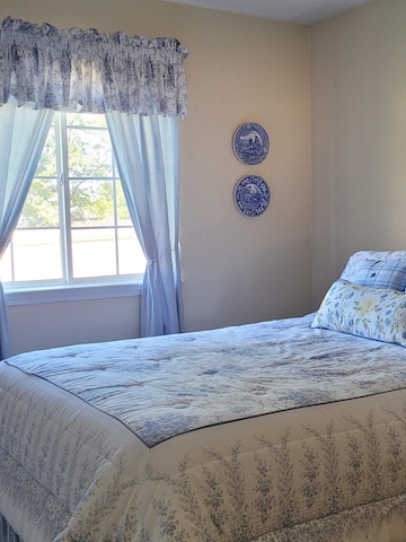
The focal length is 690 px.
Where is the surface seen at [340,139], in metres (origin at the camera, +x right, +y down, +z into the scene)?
(0.93, -0.89, 4.65)

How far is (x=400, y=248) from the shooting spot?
423cm

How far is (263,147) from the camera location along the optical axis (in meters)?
4.69

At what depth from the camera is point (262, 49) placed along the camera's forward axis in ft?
15.3

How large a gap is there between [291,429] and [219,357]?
3.03 feet

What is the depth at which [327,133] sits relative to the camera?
475 cm

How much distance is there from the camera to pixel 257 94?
15.3ft

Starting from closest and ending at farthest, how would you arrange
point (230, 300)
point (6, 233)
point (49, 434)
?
point (49, 434) → point (6, 233) → point (230, 300)

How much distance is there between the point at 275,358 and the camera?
9.31 ft

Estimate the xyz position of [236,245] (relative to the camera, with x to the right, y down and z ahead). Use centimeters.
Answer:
(23, -17, 464)

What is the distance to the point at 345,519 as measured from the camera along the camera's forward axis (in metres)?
1.96

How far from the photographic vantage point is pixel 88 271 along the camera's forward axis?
422 cm

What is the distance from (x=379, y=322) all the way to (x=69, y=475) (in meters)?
1.63

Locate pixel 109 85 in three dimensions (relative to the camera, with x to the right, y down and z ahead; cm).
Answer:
(-53, -106, 405)

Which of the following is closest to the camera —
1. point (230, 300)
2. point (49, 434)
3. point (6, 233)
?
point (49, 434)

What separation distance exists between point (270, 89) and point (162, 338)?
2.18m

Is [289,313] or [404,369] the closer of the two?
[404,369]

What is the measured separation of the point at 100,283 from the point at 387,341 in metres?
1.88

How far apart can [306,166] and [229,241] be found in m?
0.83

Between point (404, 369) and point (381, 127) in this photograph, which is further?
point (381, 127)

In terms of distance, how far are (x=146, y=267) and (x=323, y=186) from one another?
4.67ft

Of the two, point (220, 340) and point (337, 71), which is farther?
point (337, 71)

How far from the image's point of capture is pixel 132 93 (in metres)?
4.12
